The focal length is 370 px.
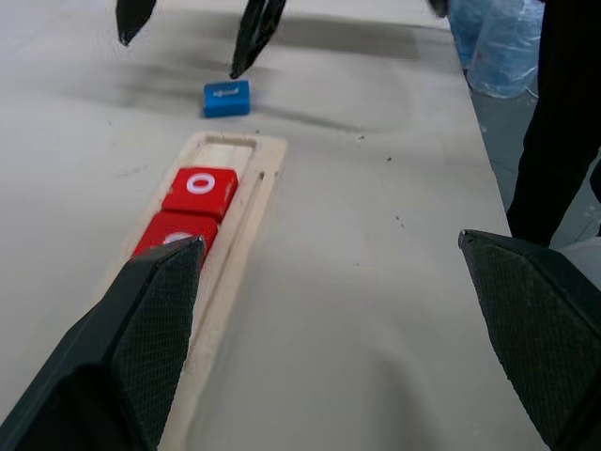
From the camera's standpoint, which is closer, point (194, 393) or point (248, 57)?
point (194, 393)

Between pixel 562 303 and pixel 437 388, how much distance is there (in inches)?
3.08

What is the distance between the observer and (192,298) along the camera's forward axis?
0.317 ft

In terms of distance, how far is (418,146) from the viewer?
22.2cm

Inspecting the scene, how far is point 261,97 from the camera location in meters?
0.261

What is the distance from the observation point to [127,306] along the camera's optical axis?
64mm

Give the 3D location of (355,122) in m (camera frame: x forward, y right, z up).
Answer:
(0.238, 0.035, 0.068)

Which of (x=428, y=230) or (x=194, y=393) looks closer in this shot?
(x=194, y=393)

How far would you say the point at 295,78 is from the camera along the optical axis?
27.6 cm

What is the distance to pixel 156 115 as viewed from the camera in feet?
0.824

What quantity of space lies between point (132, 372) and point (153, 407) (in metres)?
0.011

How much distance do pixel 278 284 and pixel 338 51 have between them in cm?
22.7

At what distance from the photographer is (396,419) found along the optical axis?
12.3cm

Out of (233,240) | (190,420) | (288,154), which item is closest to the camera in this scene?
(190,420)

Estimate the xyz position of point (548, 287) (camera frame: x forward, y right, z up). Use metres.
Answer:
(0.068, 0.046, -0.011)

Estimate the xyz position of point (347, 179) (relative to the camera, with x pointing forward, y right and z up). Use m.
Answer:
(0.203, 0.026, 0.026)

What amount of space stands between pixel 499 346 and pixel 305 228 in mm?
110

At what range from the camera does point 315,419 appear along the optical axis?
0.124 m

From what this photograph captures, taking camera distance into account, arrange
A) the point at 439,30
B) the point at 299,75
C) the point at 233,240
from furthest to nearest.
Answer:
the point at 439,30 → the point at 299,75 → the point at 233,240

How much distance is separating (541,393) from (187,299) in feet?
0.256

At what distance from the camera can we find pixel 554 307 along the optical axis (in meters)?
0.066

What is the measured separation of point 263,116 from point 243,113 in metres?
0.013

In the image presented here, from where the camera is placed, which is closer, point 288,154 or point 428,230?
point 428,230
